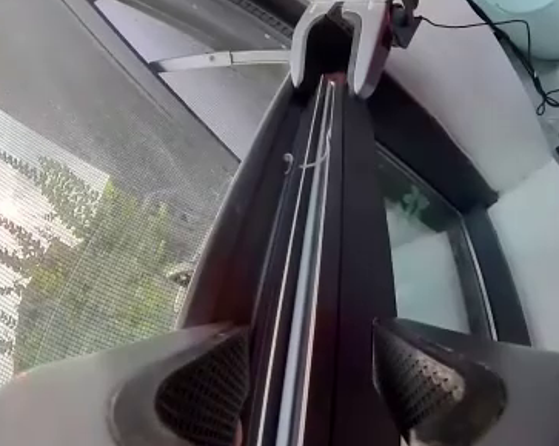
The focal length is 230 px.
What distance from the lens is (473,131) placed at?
43.6 cm

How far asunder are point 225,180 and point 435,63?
0.571 m

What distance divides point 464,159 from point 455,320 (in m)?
0.499

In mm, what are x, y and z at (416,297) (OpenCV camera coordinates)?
(471, 274, 716)

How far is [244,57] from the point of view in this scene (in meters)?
0.400

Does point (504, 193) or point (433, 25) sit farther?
point (504, 193)

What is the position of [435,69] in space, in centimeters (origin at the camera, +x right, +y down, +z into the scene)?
(31.6, -32.4, 36.0)

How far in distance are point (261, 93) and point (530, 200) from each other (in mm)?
856

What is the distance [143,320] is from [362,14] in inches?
20.68

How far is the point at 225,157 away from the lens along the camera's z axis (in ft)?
1.930

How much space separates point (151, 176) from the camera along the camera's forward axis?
0.462 meters

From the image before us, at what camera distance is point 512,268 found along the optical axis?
1.601ft

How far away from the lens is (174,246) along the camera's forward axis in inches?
18.45

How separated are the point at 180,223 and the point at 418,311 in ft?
2.540

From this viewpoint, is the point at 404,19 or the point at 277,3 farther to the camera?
the point at 277,3

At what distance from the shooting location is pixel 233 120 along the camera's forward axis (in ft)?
1.785

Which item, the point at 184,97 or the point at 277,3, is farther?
the point at 184,97

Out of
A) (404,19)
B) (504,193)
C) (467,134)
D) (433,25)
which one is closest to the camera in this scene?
(404,19)

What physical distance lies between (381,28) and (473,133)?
1.642 ft

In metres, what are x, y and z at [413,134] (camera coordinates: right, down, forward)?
(0.319, -0.214, 0.478)

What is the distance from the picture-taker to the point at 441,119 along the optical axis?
436 millimetres

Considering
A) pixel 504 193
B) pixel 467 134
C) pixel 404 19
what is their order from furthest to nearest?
pixel 504 193 → pixel 467 134 → pixel 404 19

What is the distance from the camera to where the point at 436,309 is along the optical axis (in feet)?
2.099
